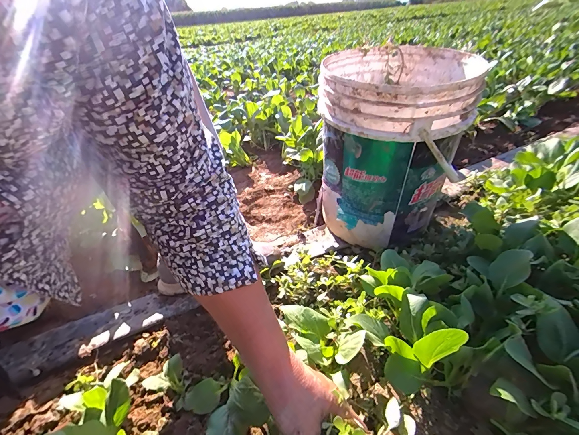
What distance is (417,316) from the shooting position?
14.49 inches

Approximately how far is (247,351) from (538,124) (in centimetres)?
136.2

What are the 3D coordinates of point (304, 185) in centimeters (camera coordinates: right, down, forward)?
(4.2, -9.2, 82.3)

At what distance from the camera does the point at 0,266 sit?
226 millimetres

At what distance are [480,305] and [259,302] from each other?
0.307 m

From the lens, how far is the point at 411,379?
35.0cm

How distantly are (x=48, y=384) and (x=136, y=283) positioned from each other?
9.14 inches

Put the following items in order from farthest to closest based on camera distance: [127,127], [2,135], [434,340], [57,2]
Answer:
1. [434,340]
2. [127,127]
3. [2,135]
4. [57,2]

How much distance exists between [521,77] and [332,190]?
1.476 meters

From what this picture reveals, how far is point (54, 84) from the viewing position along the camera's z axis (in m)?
0.164

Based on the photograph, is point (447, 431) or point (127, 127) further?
point (447, 431)

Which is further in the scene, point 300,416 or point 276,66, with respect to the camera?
point 276,66

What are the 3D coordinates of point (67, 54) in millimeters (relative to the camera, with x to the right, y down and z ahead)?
(-121, -89, 155)

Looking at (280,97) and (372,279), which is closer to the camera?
(372,279)

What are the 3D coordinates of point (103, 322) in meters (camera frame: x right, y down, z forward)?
(-0.353, 0.198, 0.540)

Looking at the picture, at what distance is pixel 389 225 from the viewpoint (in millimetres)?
605

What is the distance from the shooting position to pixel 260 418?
35.0 centimetres

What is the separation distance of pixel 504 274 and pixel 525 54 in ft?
6.080

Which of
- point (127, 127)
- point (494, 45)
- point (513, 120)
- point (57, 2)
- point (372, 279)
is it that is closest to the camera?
point (57, 2)

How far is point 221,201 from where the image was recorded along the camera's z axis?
29.8 cm

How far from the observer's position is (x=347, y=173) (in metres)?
0.568

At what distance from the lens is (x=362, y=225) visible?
0.642 meters

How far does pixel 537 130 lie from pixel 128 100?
1.344 m
